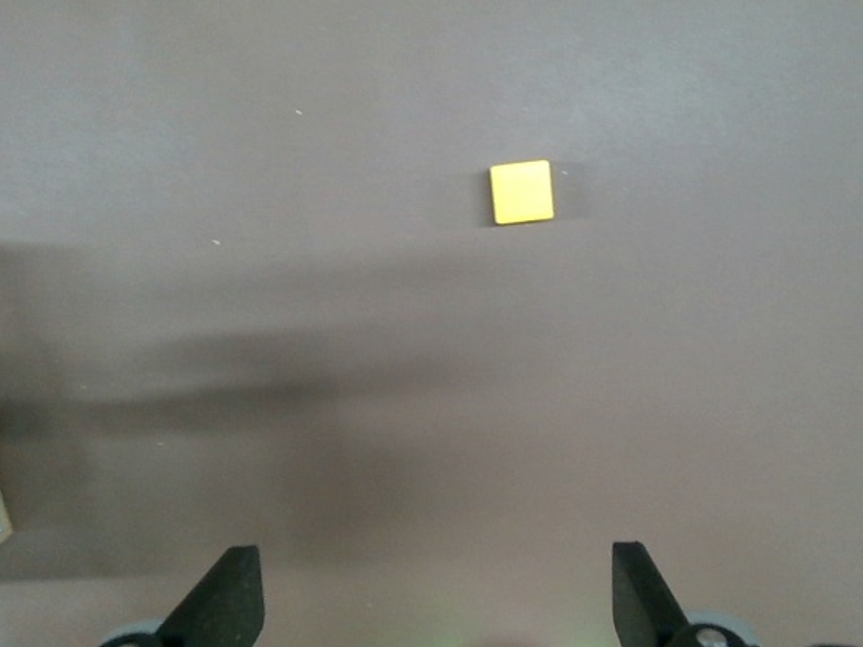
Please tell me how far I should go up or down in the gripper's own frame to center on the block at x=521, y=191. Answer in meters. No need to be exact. up 0.14
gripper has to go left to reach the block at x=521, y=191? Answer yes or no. no
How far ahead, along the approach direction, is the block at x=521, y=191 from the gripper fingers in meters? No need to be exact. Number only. 0.38
